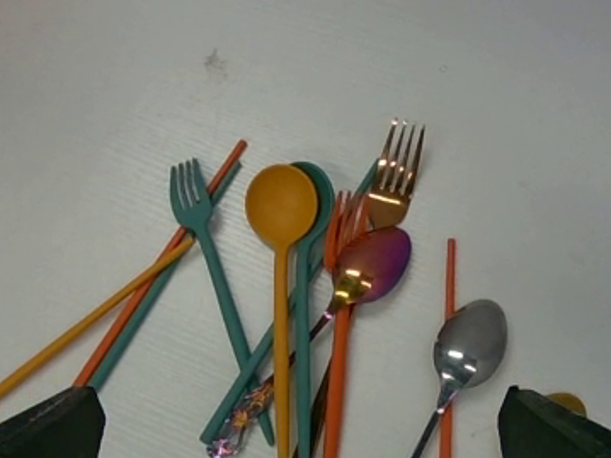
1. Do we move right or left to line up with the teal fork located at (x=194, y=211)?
left
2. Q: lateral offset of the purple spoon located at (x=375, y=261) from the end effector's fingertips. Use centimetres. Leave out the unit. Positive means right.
4.2
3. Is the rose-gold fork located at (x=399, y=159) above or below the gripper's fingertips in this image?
Above.
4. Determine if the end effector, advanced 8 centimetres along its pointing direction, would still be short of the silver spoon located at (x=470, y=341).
Yes.
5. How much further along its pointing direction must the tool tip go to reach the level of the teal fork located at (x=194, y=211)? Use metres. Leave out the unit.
0.216
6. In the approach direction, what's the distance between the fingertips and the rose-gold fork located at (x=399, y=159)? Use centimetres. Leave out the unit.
23.6
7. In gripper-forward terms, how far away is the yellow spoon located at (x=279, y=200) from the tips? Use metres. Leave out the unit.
0.211
